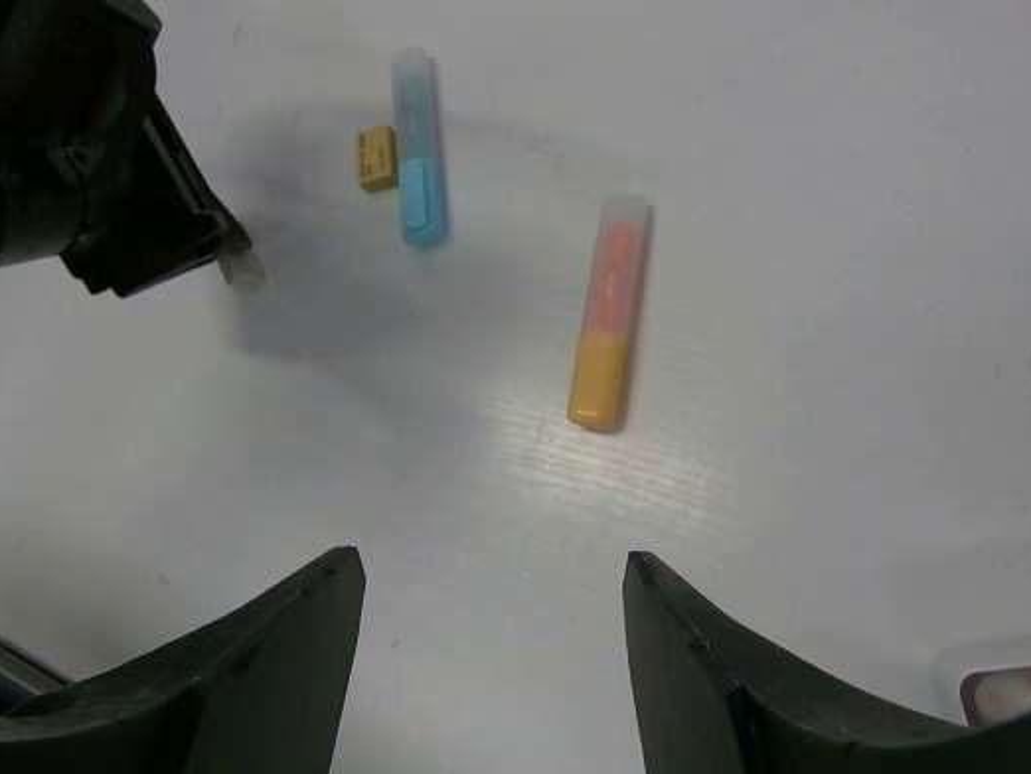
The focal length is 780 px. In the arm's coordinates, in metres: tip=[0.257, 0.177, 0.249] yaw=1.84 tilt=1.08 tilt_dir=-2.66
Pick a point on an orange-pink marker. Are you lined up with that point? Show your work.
Orange-pink marker: at (601, 380)
Where the gripper would land if it went straight down: (691, 587)
Gap right in the picture ≈ -0.036 m
Gap up in the picture ≈ 0.097 m
Picture right, in the arm's axes = (cos(yaw), sin(yaw)) = (cos(1.84), sin(1.84)) = (-0.266, 0.964)
Picture up, in the arm's axes = (-sin(yaw), cos(yaw)) = (-0.964, -0.266)
Move = gap right × picture right + gap up × picture up = -0.036 × (-0.266, 0.964) + 0.097 × (-0.964, -0.266) = (-0.084, -0.061) m
Goal = tip + move = (0.257, 0.177) + (-0.084, -0.061) = (0.173, 0.116) m
Distance to move = √((-0.084)² + (-0.061)²) = 0.104 m
Lined up (within 0.02 m)? 0.104 ≥ 0.02, so no
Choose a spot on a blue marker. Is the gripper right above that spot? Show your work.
Blue marker: at (425, 216)
Where the gripper would land if it went straight down: (691, 587)
Gap right in the picture ≈ -0.131 m
Gap up in the picture ≈ 0.197 m
Picture right, in the arm's axes = (cos(yaw), sin(yaw)) = (cos(1.84), sin(1.84)) = (-0.266, 0.964)
Picture up, in the arm's axes = (-sin(yaw), cos(yaw)) = (-0.964, -0.266)
Move = gap right × picture right + gap up × picture up = -0.131 × (-0.266, 0.964) + 0.197 × (-0.964, -0.266) = (-0.155, -0.179) m
Goal = tip + move = (0.257, 0.177) + (-0.155, -0.179) = (0.102, -0.002) m
Distance to move = √((-0.155)² + (-0.179)²) = 0.237 m
Lined up (within 0.02 m)? 0.237 ≥ 0.02, so no
